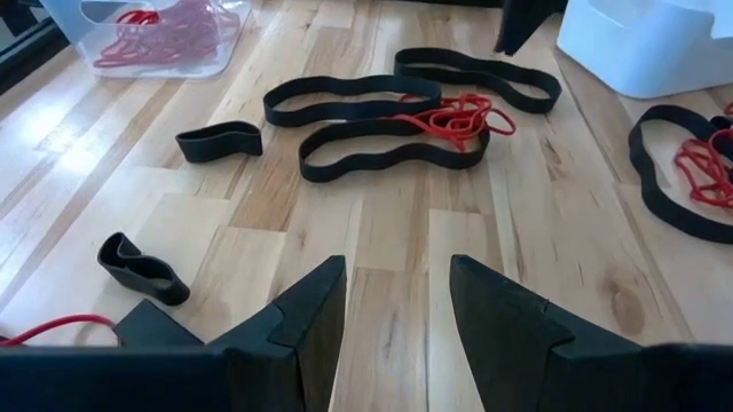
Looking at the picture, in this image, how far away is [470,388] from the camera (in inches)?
6.85

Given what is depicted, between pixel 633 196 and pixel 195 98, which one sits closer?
pixel 633 196

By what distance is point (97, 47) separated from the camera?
312 millimetres

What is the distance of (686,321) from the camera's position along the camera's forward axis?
0.199 meters

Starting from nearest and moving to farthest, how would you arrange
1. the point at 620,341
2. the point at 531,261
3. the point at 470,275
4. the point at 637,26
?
the point at 620,341, the point at 470,275, the point at 531,261, the point at 637,26

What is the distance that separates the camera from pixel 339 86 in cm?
32.2

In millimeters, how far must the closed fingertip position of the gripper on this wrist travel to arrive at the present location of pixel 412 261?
111

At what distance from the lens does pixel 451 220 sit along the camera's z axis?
240mm

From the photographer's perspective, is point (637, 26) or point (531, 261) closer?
point (531, 261)

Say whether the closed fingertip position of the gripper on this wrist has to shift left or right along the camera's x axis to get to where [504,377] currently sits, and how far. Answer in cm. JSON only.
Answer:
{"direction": "right", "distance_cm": 1.7}

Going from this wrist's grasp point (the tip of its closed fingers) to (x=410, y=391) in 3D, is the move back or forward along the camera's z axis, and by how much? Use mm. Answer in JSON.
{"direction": "forward", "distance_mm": 63}

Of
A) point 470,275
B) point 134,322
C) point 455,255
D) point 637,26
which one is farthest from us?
point 637,26

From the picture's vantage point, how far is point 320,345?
2.77 inches

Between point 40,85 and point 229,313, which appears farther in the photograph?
point 40,85

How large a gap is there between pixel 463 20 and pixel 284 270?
379 mm

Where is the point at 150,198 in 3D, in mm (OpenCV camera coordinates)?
(-144, -7, 243)

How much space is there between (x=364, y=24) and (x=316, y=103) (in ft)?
0.539

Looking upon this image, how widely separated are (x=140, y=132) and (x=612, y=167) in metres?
0.363

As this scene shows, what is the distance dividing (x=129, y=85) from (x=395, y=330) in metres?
0.317

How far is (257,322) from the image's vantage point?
65 mm

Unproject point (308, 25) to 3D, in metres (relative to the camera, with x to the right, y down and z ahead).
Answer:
(-0.068, -0.206, 0.415)

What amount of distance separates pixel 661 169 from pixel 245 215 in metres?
0.304

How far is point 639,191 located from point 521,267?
0.121 m

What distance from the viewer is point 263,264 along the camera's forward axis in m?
0.214

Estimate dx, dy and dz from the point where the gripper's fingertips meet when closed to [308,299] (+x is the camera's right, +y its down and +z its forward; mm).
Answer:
(-22, -1, -35)

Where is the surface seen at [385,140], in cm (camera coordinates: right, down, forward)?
(1.3, -5.3, 28.8)

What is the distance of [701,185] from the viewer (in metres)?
0.263
